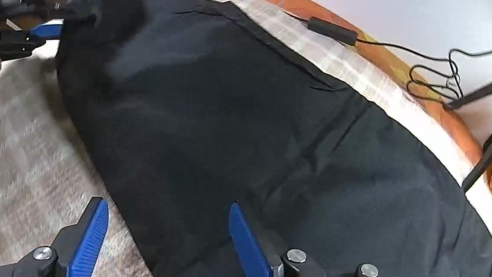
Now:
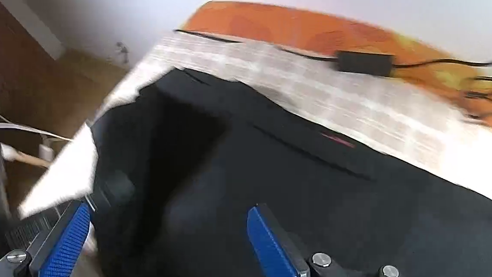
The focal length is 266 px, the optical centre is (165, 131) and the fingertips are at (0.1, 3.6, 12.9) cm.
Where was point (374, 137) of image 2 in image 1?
[331, 72]
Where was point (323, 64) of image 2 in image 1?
[298, 21]
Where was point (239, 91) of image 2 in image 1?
[230, 6]
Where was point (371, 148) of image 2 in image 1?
[330, 74]
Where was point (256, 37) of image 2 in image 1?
out of view
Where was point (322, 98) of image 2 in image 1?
[293, 38]
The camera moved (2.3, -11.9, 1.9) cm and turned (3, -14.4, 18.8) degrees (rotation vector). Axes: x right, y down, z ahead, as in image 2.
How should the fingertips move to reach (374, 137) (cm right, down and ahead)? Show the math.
In image 1: (331, 72)
Lens distortion: too large to triangulate
Depth by eye ≈ 17.6 cm
Right of the camera ≈ 17.9 cm
Down from the camera ≈ 0.6 cm
From the fingertips = (right, down, depth) - fingertips = (17.9, 0.6, 17.6) - (0.1, 3.6, 12.9) = (17.8, -3.0, 4.7) cm
Between the fingers? no
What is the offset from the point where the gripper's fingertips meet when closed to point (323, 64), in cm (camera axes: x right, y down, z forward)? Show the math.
In image 1: (298, 21)
Lens distortion: too large to triangulate
Depth by eye ≈ 23.8 cm
Right of the camera ≈ 16.6 cm
Down from the camera ≈ -7.0 cm
From the fingertips = (right, down, depth) - fingertips = (16.6, -7.0, 23.8) - (0.1, 3.6, 12.9) = (16.5, -10.6, 10.9) cm
Between the fingers? no
